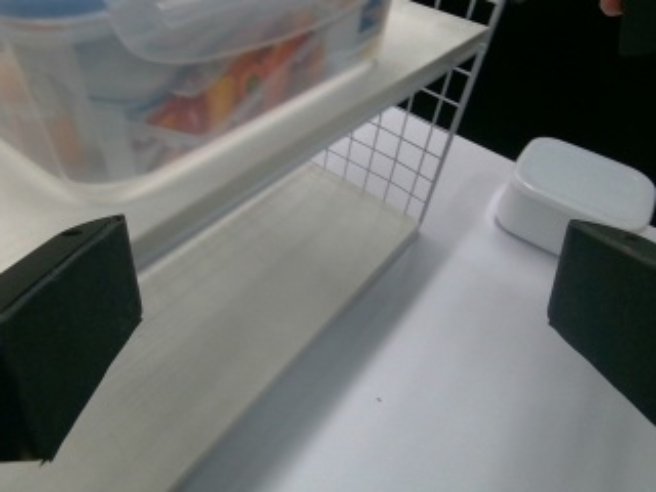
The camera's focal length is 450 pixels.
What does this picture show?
A white shelf with wire mesh at its end holds a clear plastic container of colourful items, with a white rounded box on the white surface beside it and two dark gripper fingers at the edges of the view.
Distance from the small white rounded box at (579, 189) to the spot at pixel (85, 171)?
Around 42.3 cm, point to point.
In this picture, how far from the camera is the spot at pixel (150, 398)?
It's 28.8 cm away.
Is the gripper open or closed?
The gripper is open.
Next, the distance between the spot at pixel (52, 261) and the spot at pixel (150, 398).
Around 24.9 cm, point to point.
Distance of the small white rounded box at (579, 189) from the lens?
42.2 cm from the camera.
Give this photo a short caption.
Robot gripper near a white shelf
